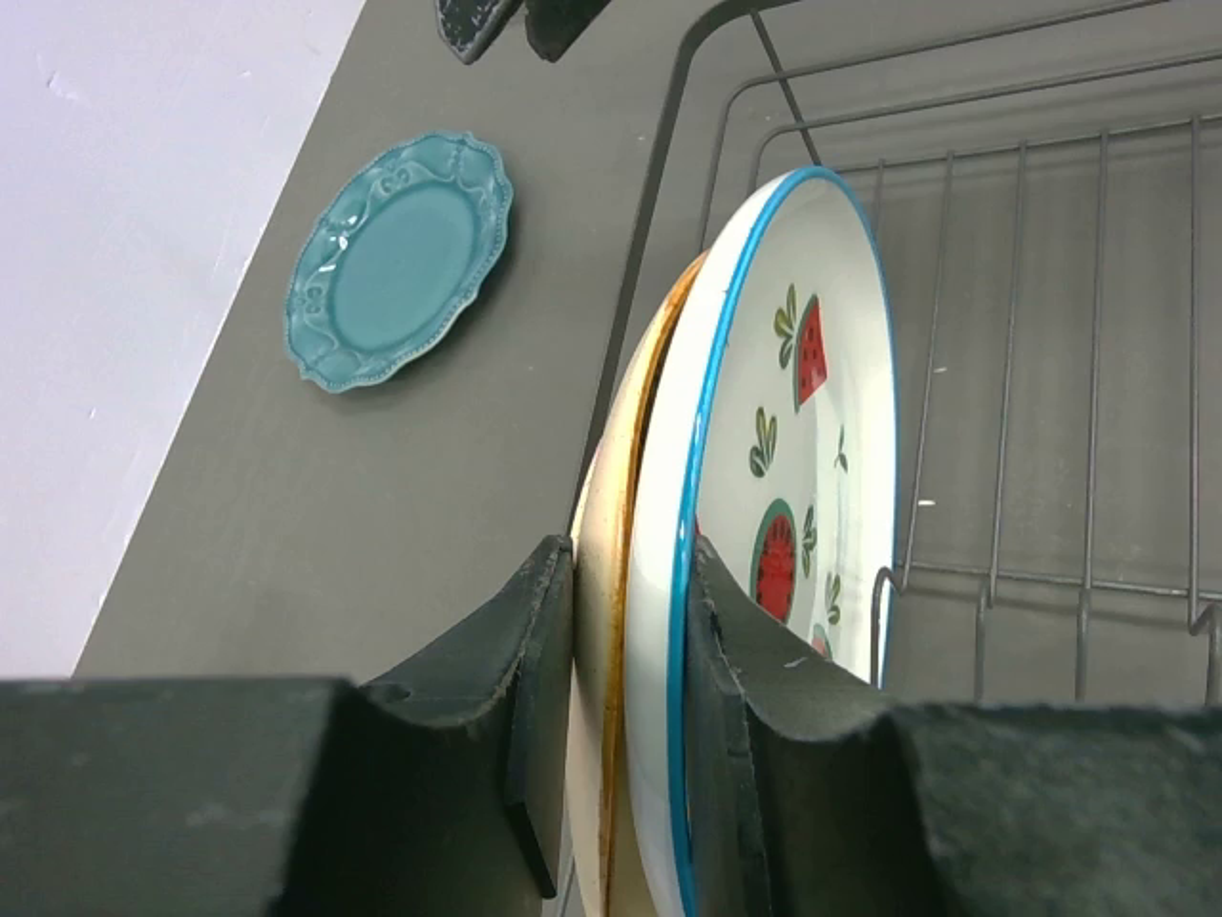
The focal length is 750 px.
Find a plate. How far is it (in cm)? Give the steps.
Position in the image: (401, 253)
Opposite edges: (300, 372), (491, 146)
Span in the image = sqrt((491 - 300)**2 + (372 - 146)**2) = 296 px
Actual span ~ 20.3 cm
Distance from the camera = focal length * actual span / span in the image = 750 * 20.3 / 296 = 51.4 cm
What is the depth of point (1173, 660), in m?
0.258
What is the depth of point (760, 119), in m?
0.429
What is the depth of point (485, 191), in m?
0.498
